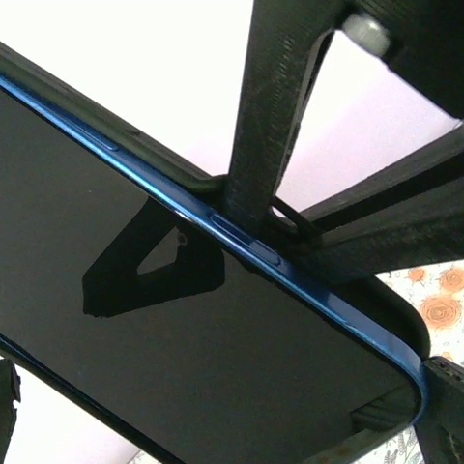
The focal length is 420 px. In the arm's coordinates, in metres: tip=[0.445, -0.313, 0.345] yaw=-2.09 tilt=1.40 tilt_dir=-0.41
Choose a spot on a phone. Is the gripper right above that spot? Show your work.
Phone: at (84, 265)
Going straight down, the gripper lands at: (238, 405)
Gap right in the picture ≈ -0.015 m
Gap up in the picture ≈ 0.019 m
Picture right, in the arm's axes = (cos(yaw), sin(yaw)) = (cos(-2.09), sin(-2.09)) = (-0.496, -0.868)
Picture up, in the arm's axes = (-sin(yaw), cos(yaw)) = (0.868, -0.496)
Move = gap right * picture right + gap up * picture up = -0.015 * (-0.496, -0.868) + 0.019 * (0.868, -0.496) = (0.024, 0.004) m
Goal = tip + move = (0.445, -0.313) + (0.024, 0.004) = (0.469, -0.309) m
Distance to move = sqrt(0.024^2 + 0.004^2) = 0.024 m
Lined up (within 0.02 m)? 0.024 >= 0.02, so no
